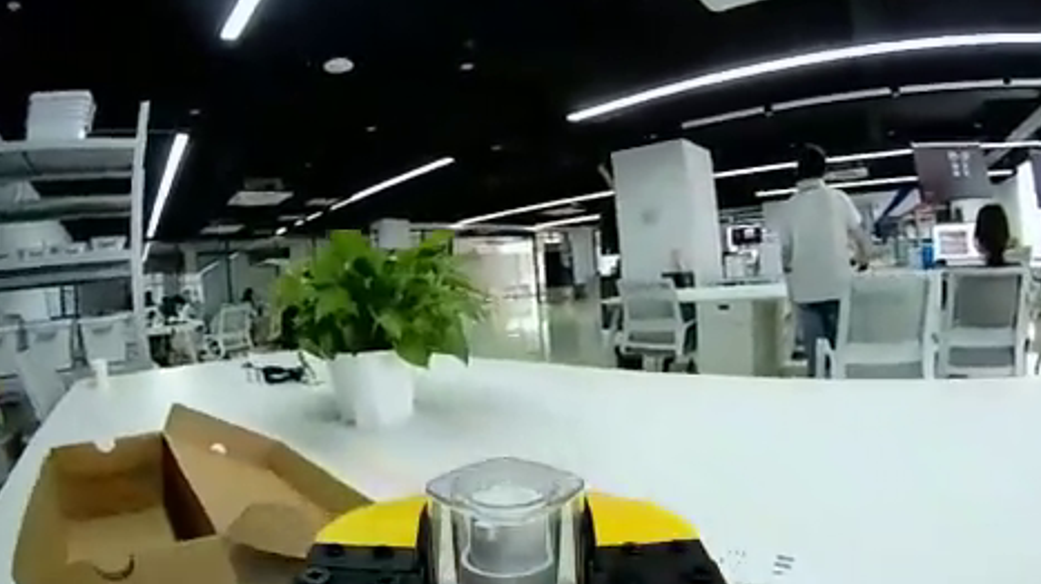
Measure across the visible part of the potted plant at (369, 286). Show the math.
Real size: about 25.4 cm
Endpoints: (334, 231), (422, 366)
Size in pixels = sqrt((422 - 334)^2 + (366 - 231)^2) = 161 px
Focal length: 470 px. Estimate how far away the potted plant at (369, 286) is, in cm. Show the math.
Depth = focal length * real size / size in pixels = 470 * 25.4 / 161 = 74.1 cm
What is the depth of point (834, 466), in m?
0.39
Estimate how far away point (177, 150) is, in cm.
362.8
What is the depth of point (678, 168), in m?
5.22
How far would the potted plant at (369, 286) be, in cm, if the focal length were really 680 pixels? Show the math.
Depth = focal length * real size / size in pixels = 680 * 25.4 / 161 = 107.3 cm
